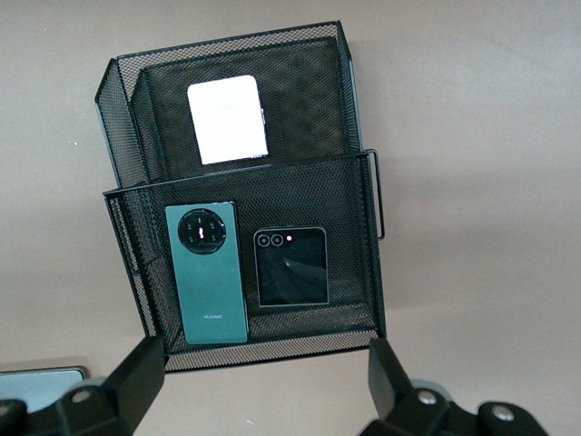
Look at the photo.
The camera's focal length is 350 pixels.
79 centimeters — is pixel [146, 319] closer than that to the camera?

yes

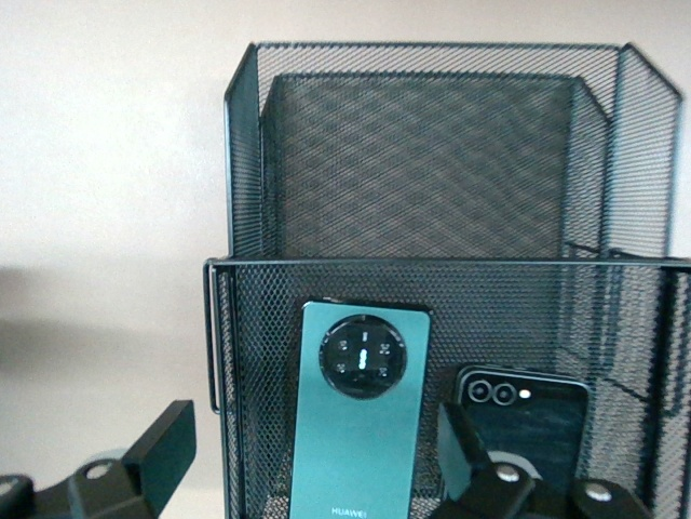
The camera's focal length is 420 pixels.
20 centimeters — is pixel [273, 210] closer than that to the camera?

no

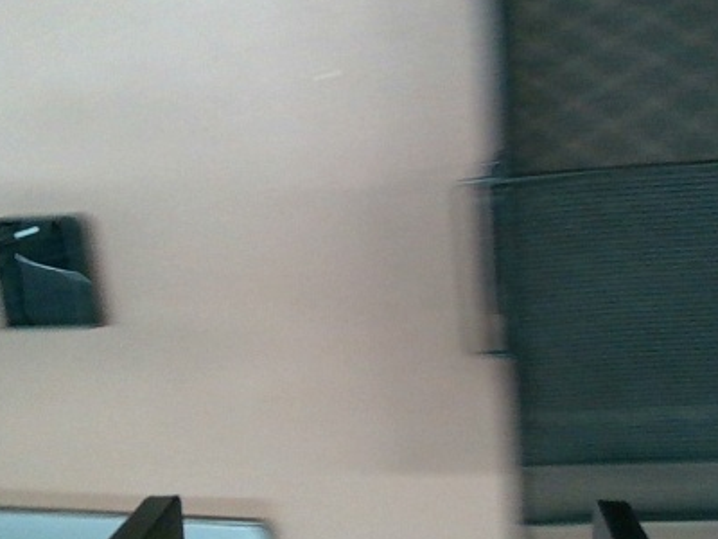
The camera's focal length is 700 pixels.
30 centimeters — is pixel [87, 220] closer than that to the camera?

no

